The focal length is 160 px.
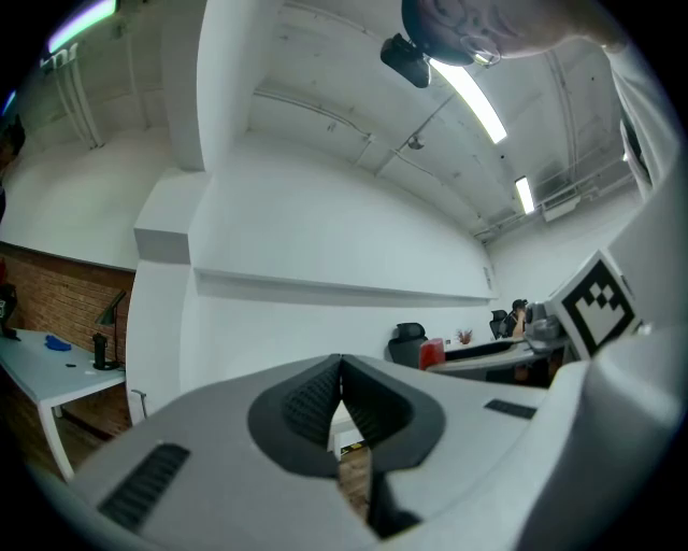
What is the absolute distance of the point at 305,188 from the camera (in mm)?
1358

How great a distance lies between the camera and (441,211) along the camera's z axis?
8.614ft

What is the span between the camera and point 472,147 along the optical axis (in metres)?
1.429

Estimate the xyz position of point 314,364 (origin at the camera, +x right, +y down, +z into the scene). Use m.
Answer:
(-0.018, 0.054, 0.091)

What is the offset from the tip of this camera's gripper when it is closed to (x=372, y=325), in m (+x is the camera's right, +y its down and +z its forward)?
(0.257, 0.399, 1.337)

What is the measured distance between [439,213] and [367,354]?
8.710ft

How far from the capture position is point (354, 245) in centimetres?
141.5

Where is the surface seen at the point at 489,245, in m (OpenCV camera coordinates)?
(3.907, -0.824, 3.442)

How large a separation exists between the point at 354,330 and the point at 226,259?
111.2 centimetres

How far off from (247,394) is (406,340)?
5.399 ft

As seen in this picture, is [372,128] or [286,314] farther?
[372,128]

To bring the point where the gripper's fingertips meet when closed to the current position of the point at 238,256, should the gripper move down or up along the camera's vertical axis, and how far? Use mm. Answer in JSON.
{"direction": "up", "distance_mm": 184}

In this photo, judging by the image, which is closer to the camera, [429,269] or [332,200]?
[332,200]

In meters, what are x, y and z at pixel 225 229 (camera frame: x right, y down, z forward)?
(-0.815, -0.323, 0.949)

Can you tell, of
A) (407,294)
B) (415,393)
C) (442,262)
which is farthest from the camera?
(442,262)

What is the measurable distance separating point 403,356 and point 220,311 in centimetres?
152.9

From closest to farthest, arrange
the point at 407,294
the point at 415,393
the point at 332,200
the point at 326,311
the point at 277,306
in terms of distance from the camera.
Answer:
1. the point at 415,393
2. the point at 277,306
3. the point at 326,311
4. the point at 332,200
5. the point at 407,294

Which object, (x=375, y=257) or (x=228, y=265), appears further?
(x=375, y=257)

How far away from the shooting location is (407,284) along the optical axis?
159.9 centimetres

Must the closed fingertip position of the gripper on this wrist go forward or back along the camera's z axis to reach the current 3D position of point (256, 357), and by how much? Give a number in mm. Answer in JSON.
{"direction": "forward", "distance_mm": 845}

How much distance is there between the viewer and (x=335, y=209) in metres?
1.447

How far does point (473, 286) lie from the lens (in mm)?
2441

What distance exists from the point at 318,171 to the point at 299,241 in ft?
2.895

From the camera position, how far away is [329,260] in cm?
125.7

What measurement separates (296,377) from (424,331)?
5.708ft

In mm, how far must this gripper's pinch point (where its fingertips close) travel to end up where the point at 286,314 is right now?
1136

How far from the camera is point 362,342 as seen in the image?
1349mm
